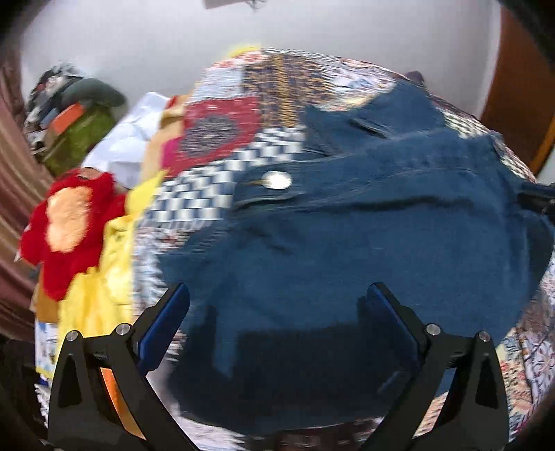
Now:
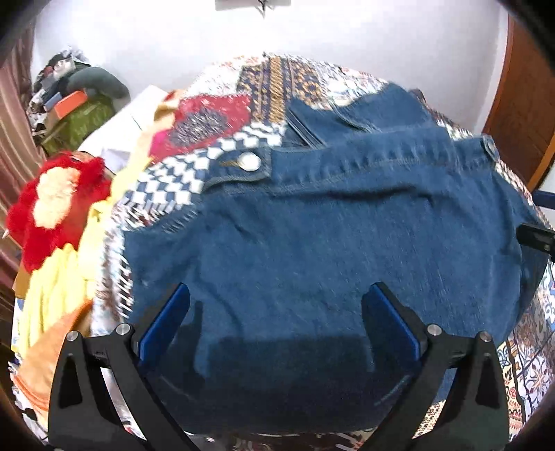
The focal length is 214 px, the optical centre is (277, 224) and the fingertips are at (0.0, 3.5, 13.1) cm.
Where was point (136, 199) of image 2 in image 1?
[159, 219]
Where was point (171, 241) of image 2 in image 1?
[205, 261]
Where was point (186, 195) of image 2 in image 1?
[211, 211]
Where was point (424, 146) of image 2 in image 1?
[439, 153]
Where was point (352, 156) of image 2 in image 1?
[374, 168]
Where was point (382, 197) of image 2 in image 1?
[402, 205]
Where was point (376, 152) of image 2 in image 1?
[396, 163]
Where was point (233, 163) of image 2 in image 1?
[260, 182]
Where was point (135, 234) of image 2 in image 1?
[168, 259]
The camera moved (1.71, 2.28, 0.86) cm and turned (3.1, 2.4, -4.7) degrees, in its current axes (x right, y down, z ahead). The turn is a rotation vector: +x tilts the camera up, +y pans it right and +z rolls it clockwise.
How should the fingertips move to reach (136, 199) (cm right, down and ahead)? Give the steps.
In image 1: (159, 219)
Lens distortion: too large to triangulate
Depth ≈ 20.3 cm
Right of the camera ≈ -16.0 cm
Down from the camera ≈ -2.8 cm
Offset = (right, down, depth) - fingertips = (-16.0, -2.8, 20.3) - (0.0, 3.5, 13.1) = (-16.0, -6.3, 7.2) cm
If I closed now, would that point be between the fingertips? no
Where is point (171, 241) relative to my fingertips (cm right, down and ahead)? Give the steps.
In image 1: (205, 261)
Lens distortion: small
Without the rotation = (205, 261) rotated by (-3.1, -2.4, 4.7) degrees = (191, 267)
Parallax in y = 267 - 241 = 26 px
Pixels from centre = 267 - 224 = 43 px
Depth = (focal length · move down - pixels from centre · move ahead) / parallax = (214 · 2.28 - 43 · 0.86) / 26 = (487.92 - 36.98) / 26 = 450.94 / 26 = 17.3 cm
Right of the camera ≈ -9.4 cm
Down from the camera ≈ 1.6 cm
Offset = (right, down, depth) - fingertips = (-9.4, 1.6, 17.3) - (0.0, 3.5, 13.1) = (-9.4, -1.9, 4.2) cm
If I closed now, would that point be between the fingertips? no
